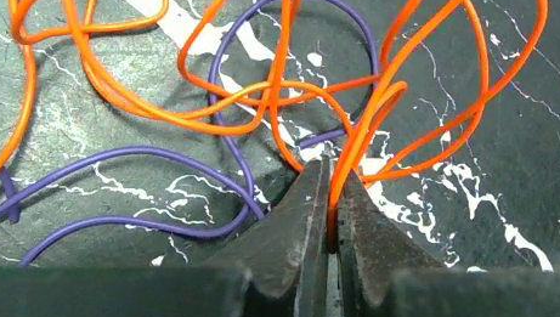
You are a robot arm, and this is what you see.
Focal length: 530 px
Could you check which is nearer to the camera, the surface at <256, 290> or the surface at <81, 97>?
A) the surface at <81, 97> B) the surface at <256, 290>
B) the surface at <256, 290>
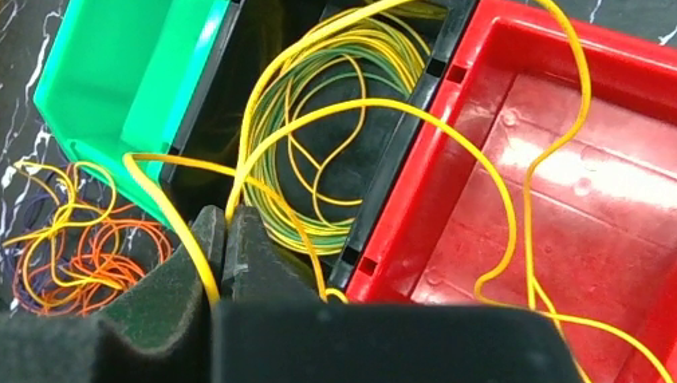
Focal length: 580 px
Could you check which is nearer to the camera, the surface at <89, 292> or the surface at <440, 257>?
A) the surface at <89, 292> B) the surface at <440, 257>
B) the surface at <440, 257>
